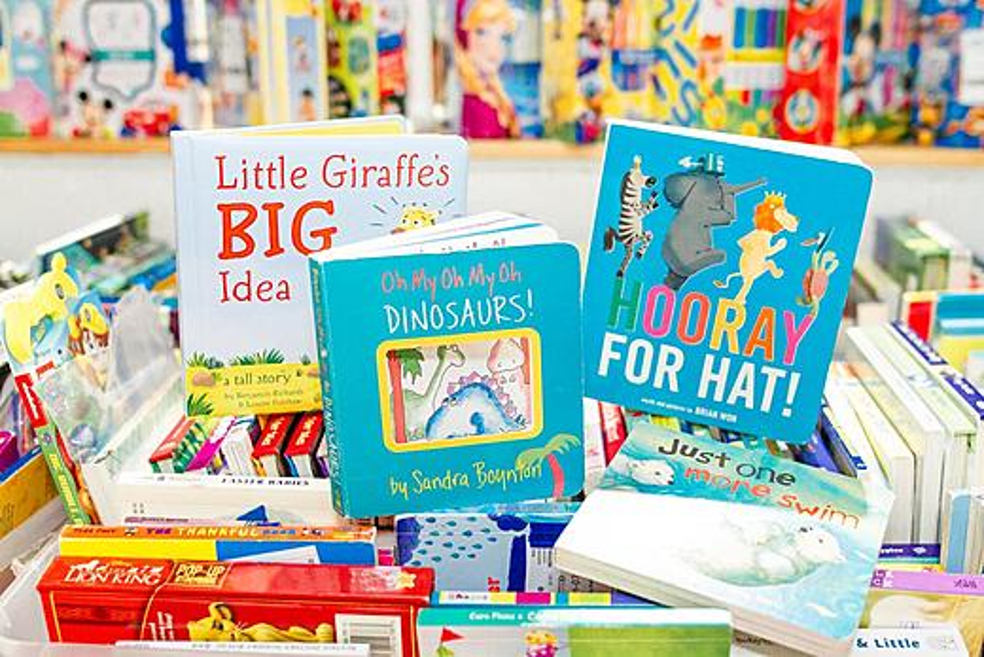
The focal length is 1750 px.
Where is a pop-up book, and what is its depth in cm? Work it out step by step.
Position in the image: (451, 370)
Edge pixels: (417, 510), (492, 222)
Size in pixels = √((492 − 417)² + (510 − 222)²) = 298 px
Real size ≈ 17.0 cm
Depth = focal length × real size ÷ size in pixels = 1750 × 17.0 ÷ 298 = 99.8 cm
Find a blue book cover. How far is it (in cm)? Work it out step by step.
Position in the image: (718, 277)
Edge pixels: (699, 421), (740, 137)
Size in pixels = √((740 − 699)² + (421 − 137)²) = 287 px
Real size ≈ 17.3 cm
Depth = focal length × real size ÷ size in pixels = 1750 × 17.3 ÷ 287 = 105.5 cm
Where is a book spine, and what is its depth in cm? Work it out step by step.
Position in the image: (328, 390)
Edge pixels: (313, 260), (341, 514)
Size in pixels = √((341 − 313)² + (514 − 260)²) = 256 px
Real size ≈ 14.6 cm
Depth = focal length × real size ÷ size in pixels = 1750 × 14.6 ÷ 256 = 99.8 cm
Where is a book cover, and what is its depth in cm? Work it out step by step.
Position in the image: (231, 603)
Edge pixels: (38, 591), (424, 606)
Size in pixels = √((424 − 38)² + (606 − 591)²) = 386 px
Real size ≈ 20.4 cm
Depth = focal length × real size ÷ size in pixels = 1750 × 20.4 ÷ 386 = 92.5 cm
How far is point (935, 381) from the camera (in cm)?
109.0
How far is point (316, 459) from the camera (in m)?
1.05
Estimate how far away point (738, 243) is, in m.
1.05
